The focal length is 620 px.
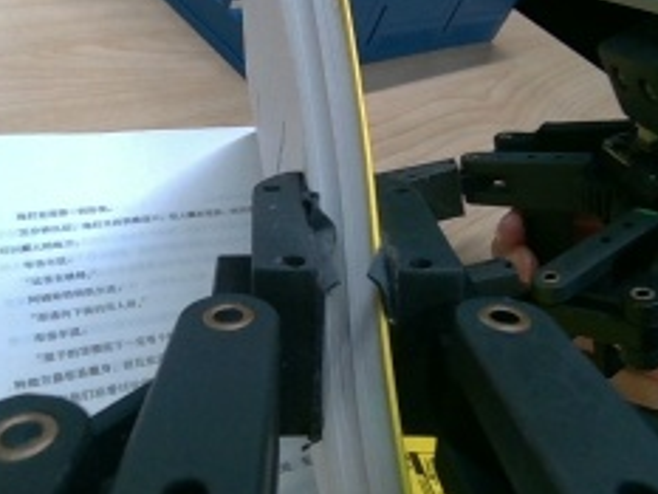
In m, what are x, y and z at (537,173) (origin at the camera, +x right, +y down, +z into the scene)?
(0.077, -0.027, 0.232)

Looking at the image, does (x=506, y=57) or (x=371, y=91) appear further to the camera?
(x=506, y=57)

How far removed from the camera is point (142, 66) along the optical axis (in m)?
0.293

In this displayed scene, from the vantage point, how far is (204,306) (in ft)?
0.259

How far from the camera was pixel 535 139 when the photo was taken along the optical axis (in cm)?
25.5

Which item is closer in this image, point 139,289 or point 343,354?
point 343,354

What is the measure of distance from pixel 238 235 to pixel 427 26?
0.758 ft

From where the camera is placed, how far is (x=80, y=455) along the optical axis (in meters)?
0.058

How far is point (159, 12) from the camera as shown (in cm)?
33.2

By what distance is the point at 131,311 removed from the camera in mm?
200

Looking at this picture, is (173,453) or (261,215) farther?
(261,215)

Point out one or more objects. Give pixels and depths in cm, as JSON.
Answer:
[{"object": "printed white page", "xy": [72, 263], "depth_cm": 20.3}]

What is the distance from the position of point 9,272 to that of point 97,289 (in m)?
0.028

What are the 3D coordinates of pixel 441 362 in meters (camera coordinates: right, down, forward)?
(0.015, 0.016, 0.086)

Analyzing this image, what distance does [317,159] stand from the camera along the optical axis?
10.6 cm

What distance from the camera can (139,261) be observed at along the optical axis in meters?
0.215

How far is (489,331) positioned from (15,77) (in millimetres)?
251

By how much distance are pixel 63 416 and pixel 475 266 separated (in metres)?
0.139
